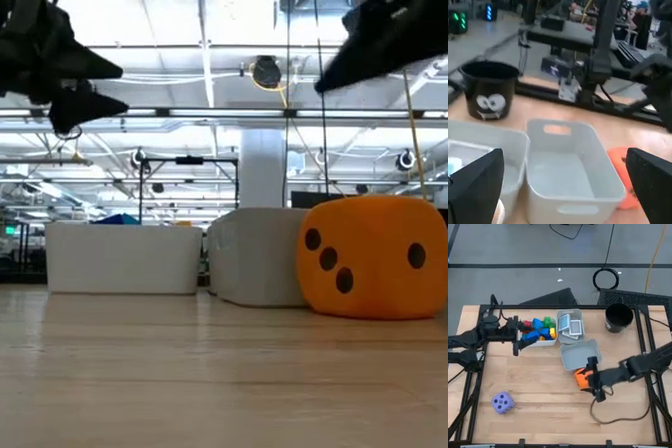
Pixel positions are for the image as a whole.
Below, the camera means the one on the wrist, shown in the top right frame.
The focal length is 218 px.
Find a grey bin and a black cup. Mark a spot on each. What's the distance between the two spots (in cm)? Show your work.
Grey bin: pixel (566, 172), depth ≈ 43.1 cm
Black cup: pixel (490, 88), depth ≈ 49.1 cm
Gap across the image ≈ 24.0 cm
Depth gap = 49.1 - 43.1 = 6.0 cm
Total distance = sqrt(gap across the image^2 + depth gap^2) = sqrt(24.0^2 + 6.0^2) = 24.7 cm
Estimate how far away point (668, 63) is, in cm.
29.6
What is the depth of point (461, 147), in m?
0.384
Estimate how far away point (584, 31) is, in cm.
112.8
